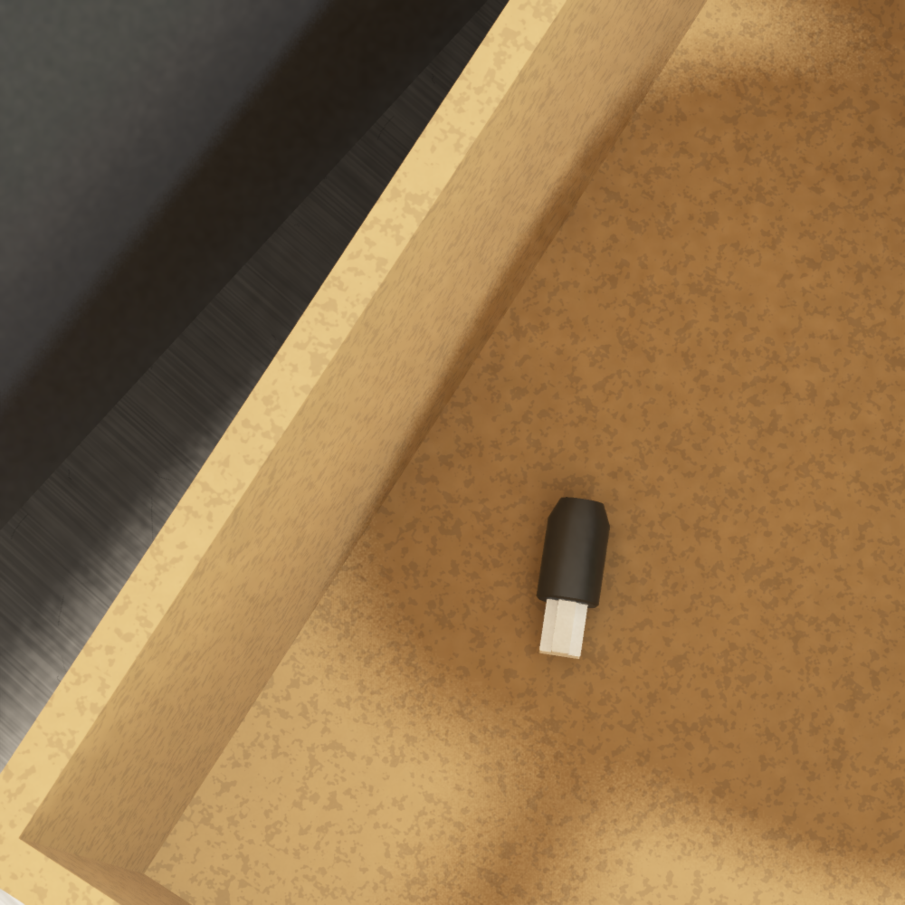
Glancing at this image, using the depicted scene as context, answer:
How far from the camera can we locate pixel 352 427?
2.180 ft

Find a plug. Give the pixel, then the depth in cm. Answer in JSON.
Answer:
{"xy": [571, 572], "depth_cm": 78.0}

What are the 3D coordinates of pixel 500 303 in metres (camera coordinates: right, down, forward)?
(0.014, -0.042, 0.786)

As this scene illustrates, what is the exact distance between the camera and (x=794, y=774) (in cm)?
78.3

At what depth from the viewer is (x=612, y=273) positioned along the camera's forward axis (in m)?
0.810

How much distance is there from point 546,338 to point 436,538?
0.067 m

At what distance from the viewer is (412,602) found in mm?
793

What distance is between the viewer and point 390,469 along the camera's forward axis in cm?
77.1

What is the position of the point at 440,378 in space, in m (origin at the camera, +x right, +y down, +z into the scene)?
(-0.003, -0.020, 0.759)

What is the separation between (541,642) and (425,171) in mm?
222

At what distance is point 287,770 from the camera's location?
785mm

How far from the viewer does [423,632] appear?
0.792 meters

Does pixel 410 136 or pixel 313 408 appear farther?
pixel 410 136

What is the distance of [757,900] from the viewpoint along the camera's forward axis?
0.777 m

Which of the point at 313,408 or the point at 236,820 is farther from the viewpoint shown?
the point at 236,820

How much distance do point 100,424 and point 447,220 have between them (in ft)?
0.714

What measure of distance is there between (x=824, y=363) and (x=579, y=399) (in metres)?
0.072
